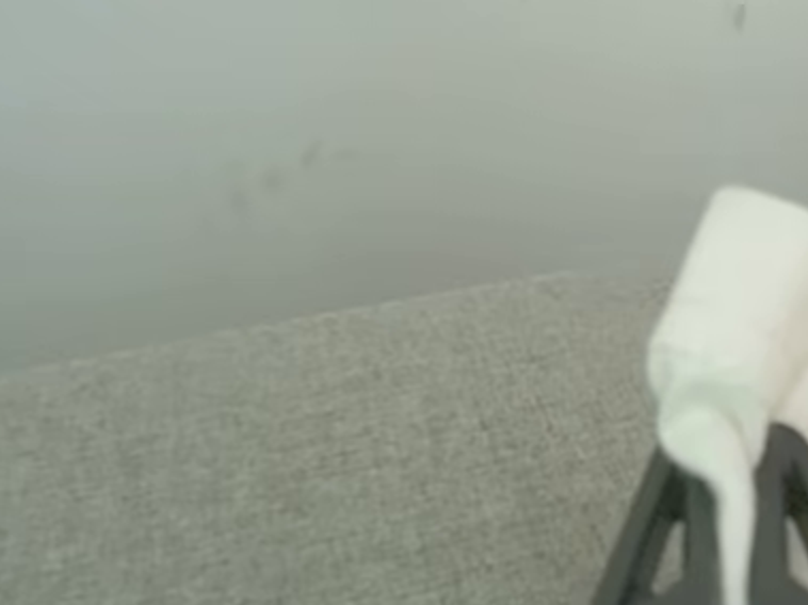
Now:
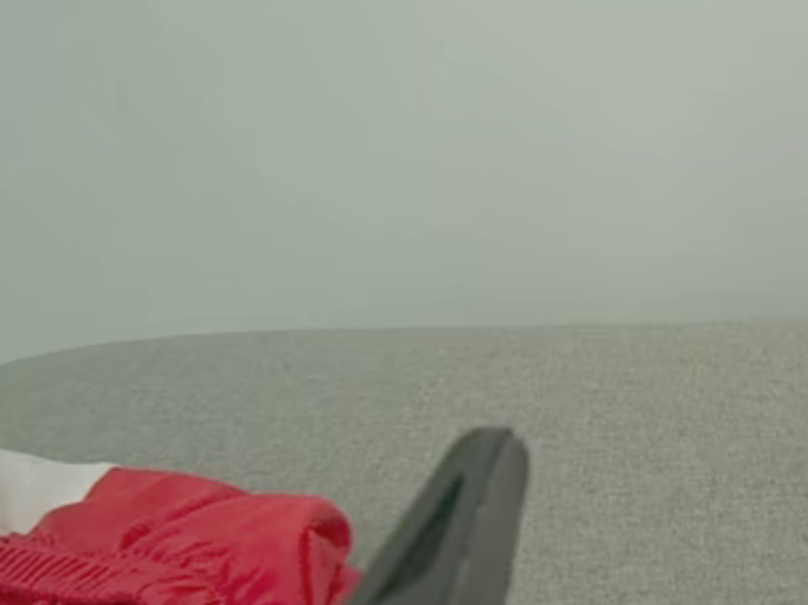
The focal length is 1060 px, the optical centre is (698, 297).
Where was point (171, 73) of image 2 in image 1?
out of view
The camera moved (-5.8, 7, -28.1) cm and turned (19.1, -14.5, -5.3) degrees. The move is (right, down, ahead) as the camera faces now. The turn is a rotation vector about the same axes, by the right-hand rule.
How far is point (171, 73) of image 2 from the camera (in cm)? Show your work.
Match in image 1: out of view, so can't triangulate
Depth by eye ≈ 61.3 cm
